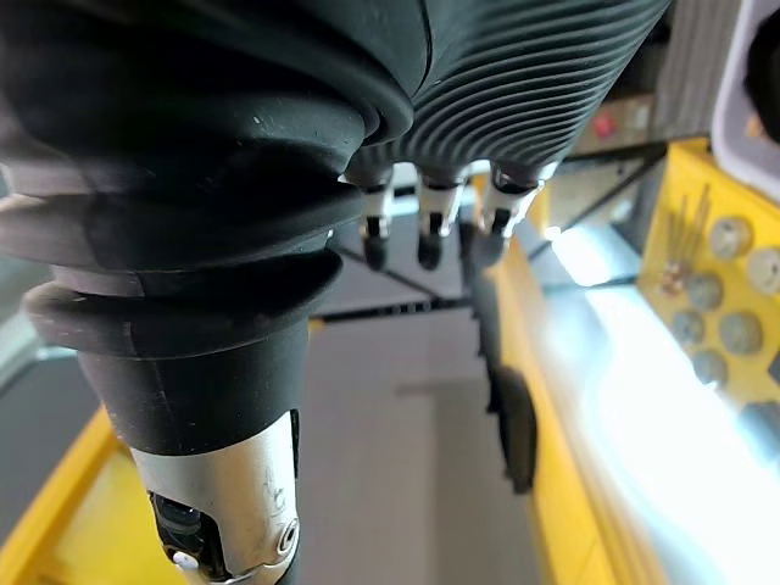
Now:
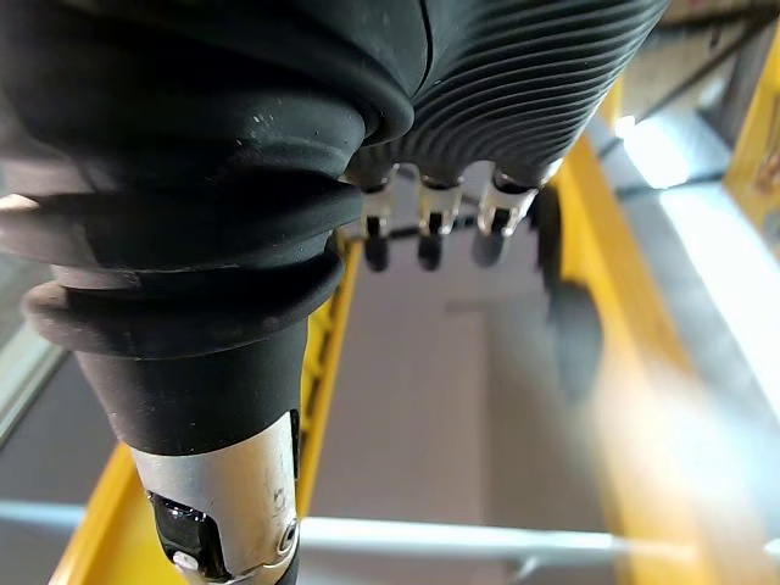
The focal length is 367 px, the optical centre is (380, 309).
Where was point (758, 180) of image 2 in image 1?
[664, 285]
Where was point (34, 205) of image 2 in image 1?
on the gripper
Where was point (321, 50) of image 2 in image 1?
on the gripper
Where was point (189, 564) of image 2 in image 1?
on the gripper
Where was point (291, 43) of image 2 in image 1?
on the gripper
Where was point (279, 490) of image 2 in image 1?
on the gripper
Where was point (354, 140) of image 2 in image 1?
on the gripper
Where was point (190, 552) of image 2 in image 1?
on the gripper
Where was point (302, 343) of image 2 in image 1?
on the gripper
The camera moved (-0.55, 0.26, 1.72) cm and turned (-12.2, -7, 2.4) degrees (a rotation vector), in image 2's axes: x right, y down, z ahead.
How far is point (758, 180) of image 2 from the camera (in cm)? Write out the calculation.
In image 1: (664, 285)
Lens distortion: too large to triangulate
Estimated depth ≈ 82.5 cm
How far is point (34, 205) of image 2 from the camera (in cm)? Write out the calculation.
In image 1: it moves with the camera, so can't triangulate
Estimated depth ≈ 4.6 cm
